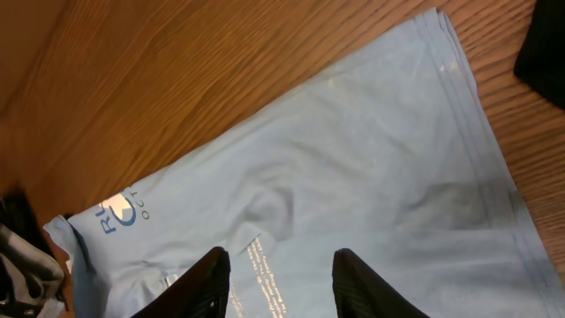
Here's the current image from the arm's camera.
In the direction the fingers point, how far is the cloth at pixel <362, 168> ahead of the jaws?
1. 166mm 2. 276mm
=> 1
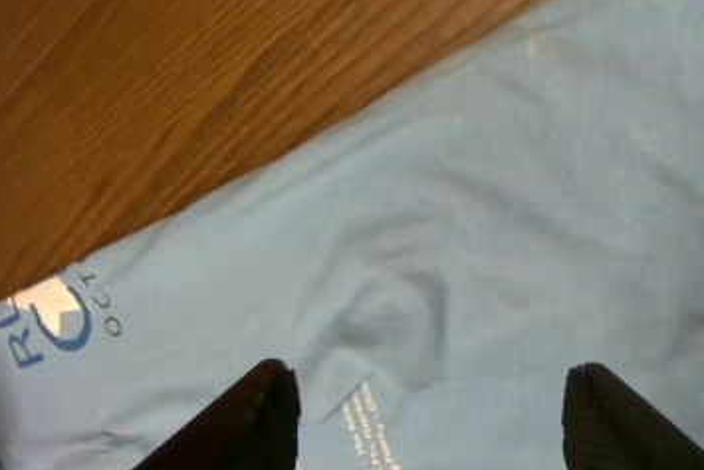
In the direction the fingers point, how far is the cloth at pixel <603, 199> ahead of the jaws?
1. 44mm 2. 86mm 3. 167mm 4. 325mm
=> 3
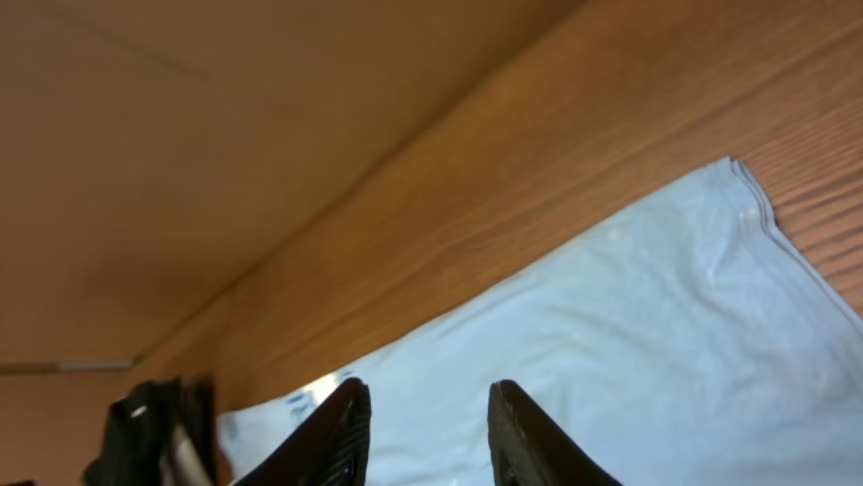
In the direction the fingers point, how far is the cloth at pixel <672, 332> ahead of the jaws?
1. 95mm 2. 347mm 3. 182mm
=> 3
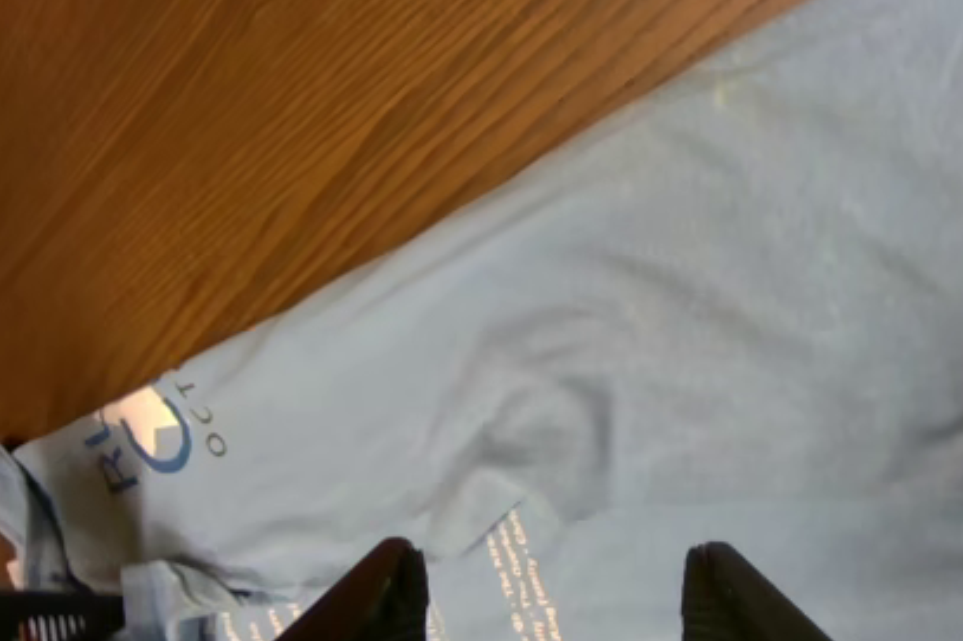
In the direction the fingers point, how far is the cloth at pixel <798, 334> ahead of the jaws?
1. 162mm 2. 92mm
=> 1
